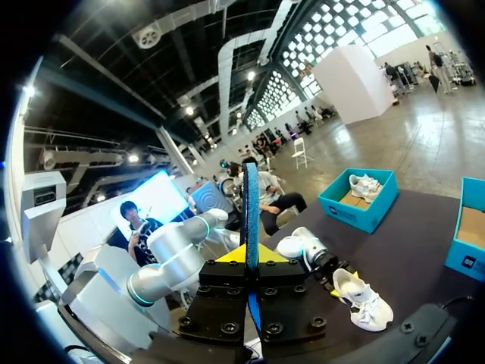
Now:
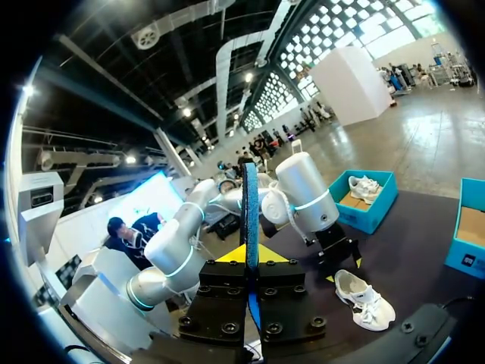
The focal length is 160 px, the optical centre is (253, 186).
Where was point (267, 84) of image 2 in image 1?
[270, 82]
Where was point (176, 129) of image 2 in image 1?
[179, 127]
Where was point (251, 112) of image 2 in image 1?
[254, 110]
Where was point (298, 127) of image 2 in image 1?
[301, 126]
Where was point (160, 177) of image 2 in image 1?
[162, 176]
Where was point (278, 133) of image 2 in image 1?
[280, 131]
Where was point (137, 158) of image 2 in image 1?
[140, 157]
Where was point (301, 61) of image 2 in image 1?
[303, 59]
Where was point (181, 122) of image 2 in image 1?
[184, 121]
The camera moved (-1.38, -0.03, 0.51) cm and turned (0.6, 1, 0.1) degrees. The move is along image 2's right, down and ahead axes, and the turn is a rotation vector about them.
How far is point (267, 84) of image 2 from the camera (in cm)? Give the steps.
Same point in image 1: (270, 82)
Lens distortion: too large to triangulate
Depth ≈ 700.2 cm
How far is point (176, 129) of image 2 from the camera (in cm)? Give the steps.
Same point in image 1: (179, 127)
Lens distortion: too large to triangulate
Depth ≈ 682.7 cm
